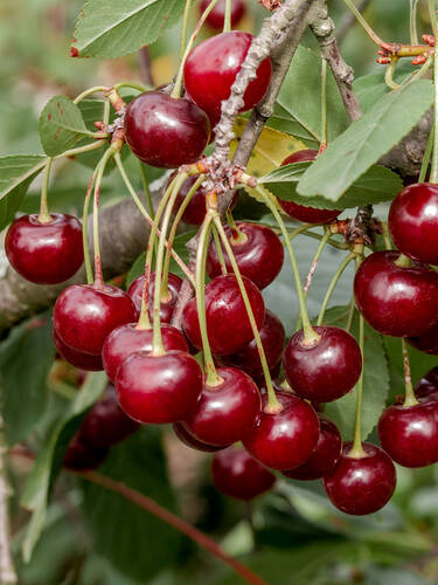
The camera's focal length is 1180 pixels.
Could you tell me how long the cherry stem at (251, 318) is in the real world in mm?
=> 48 mm
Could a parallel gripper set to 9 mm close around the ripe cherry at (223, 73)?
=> no
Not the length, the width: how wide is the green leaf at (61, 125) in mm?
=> 13 mm
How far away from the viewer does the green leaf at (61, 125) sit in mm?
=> 301 mm
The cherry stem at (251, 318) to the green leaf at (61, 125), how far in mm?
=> 74 mm
